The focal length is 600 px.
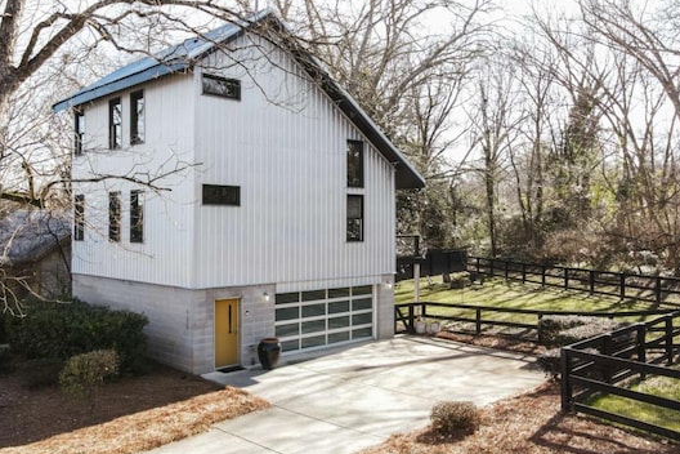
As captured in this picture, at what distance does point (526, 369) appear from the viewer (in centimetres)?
1364

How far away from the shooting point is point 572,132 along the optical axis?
1366 inches

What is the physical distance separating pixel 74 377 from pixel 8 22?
6.42 m

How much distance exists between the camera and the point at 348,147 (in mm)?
17115

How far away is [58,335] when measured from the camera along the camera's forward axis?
14612mm

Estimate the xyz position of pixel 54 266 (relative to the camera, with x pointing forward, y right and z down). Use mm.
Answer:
(21108, -10022, 1376)

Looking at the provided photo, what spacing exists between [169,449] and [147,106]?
30.6 feet

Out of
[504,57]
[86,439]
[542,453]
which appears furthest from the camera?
[504,57]

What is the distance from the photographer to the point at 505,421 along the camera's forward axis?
9864mm

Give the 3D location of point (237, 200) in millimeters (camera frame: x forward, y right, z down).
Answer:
(14625, -2507, -650)

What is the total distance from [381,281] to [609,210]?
1533cm

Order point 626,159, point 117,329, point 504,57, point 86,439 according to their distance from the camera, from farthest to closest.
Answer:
point 504,57 > point 626,159 > point 117,329 > point 86,439

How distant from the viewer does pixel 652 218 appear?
2007 cm

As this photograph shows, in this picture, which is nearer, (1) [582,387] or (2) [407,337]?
(1) [582,387]

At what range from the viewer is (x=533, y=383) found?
40.3ft

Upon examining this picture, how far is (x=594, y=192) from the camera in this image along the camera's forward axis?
102 feet

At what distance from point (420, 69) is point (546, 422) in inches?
734

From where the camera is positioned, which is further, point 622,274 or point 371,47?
point 371,47

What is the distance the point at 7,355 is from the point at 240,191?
766 centimetres

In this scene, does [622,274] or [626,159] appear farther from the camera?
[626,159]

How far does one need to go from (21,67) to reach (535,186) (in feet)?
105

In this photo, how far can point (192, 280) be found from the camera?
1387 cm

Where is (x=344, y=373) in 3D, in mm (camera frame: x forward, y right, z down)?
(13909, 109, 3398)
